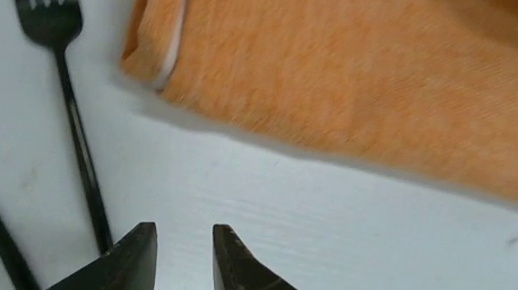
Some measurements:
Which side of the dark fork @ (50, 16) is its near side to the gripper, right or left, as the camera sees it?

right

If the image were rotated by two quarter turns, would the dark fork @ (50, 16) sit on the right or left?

right

